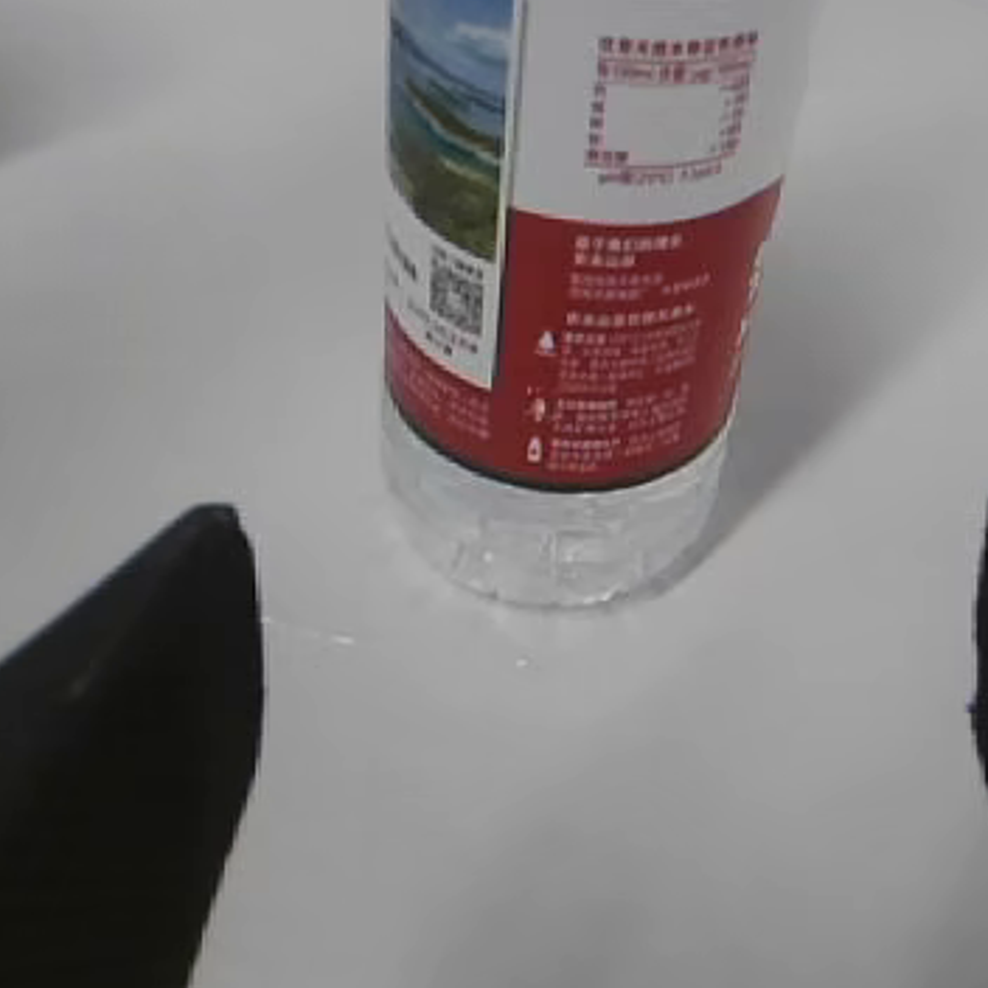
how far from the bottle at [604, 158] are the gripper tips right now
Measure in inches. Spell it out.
Three inches
